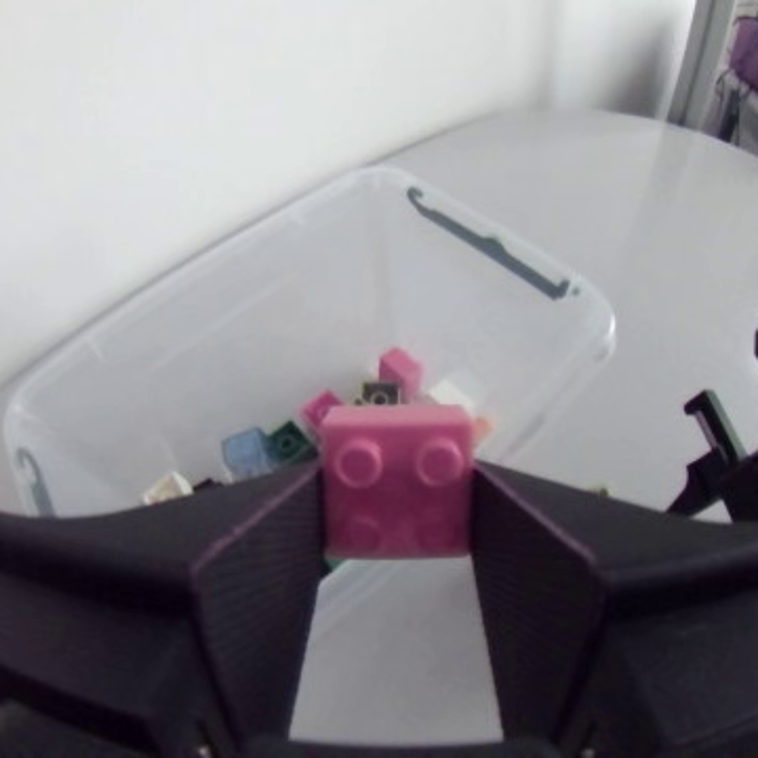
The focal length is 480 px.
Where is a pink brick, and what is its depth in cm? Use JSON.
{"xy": [401, 369], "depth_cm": 37.1}
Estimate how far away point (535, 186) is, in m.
0.573
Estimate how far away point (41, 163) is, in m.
0.336
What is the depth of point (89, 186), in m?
0.389
